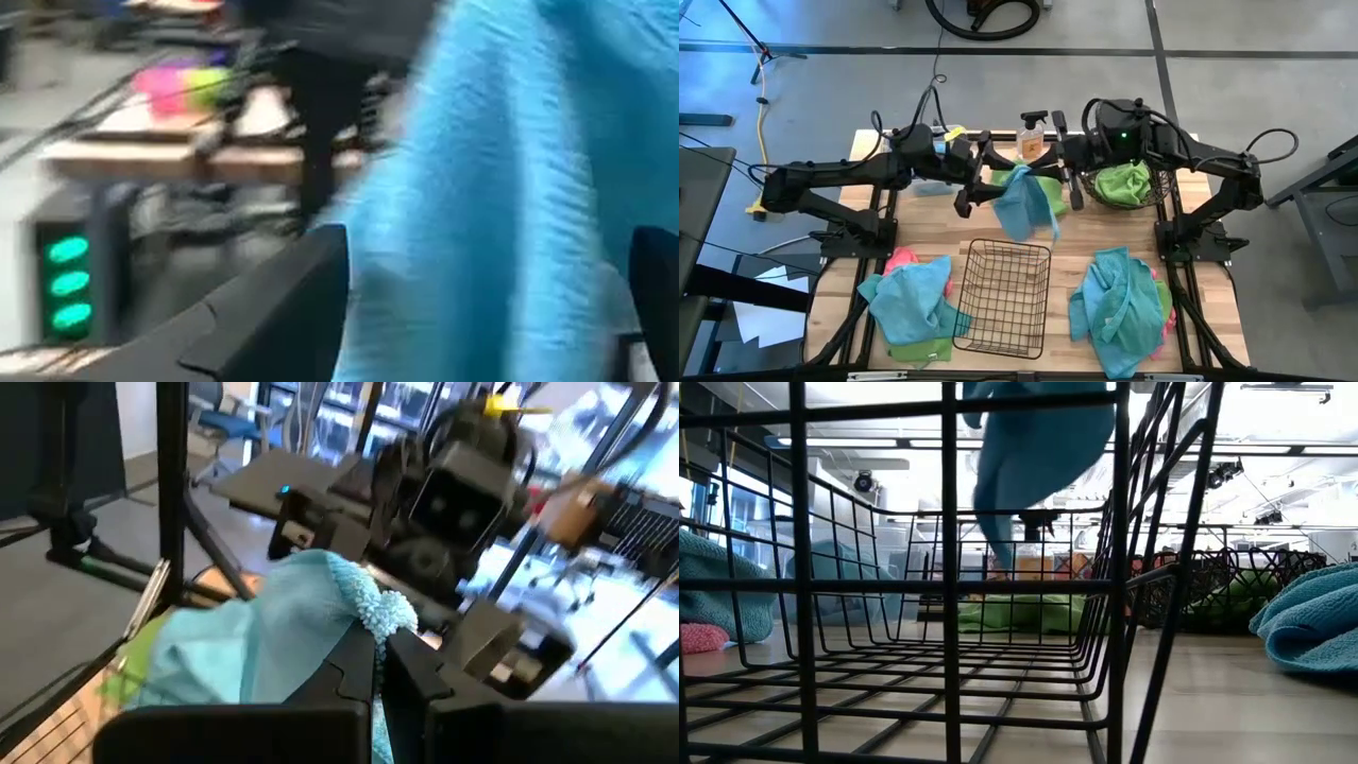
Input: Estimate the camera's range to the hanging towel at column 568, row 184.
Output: ~0.095 m.
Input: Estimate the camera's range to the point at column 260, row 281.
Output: ~0.084 m.
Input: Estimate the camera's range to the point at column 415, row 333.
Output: ~0.106 m.
